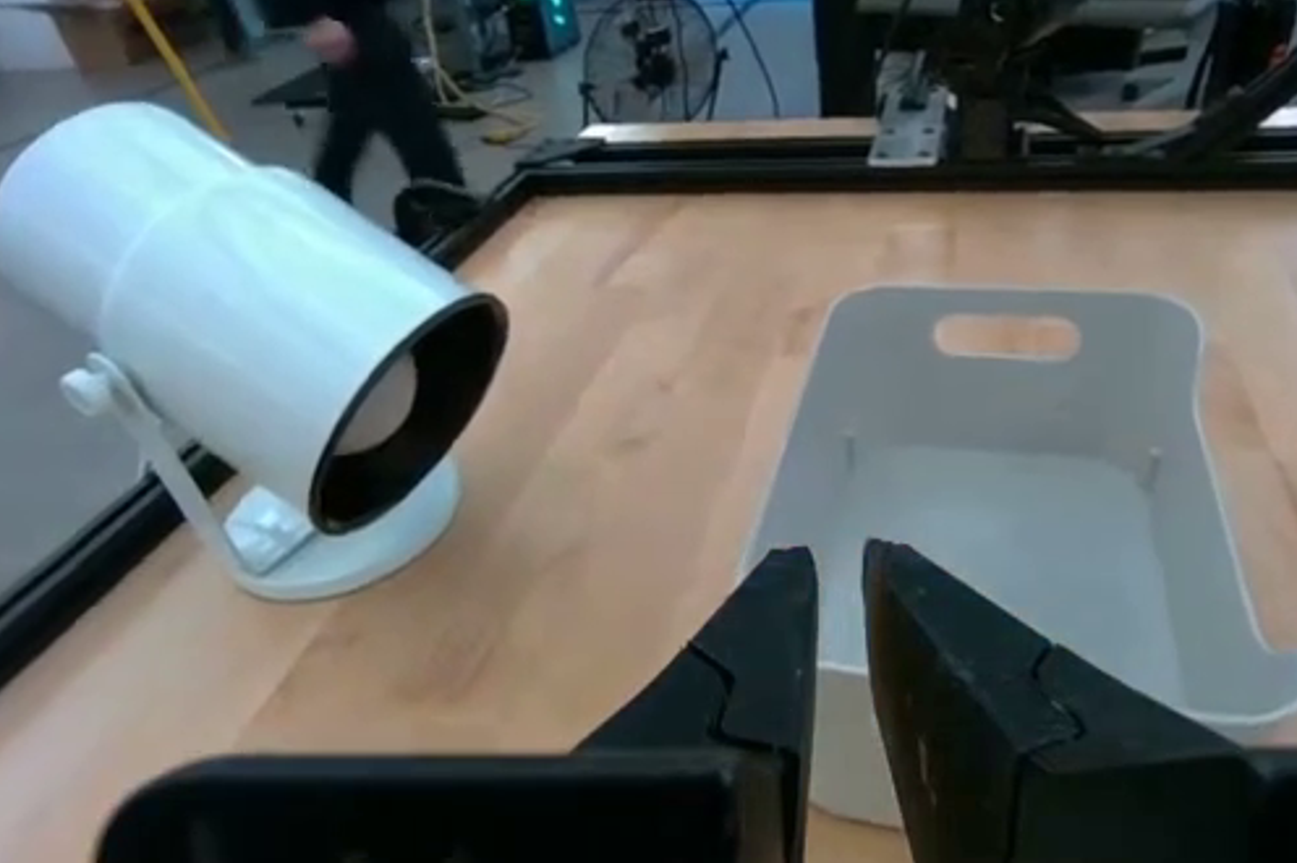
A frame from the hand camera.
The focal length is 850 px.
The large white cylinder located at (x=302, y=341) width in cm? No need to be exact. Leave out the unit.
10

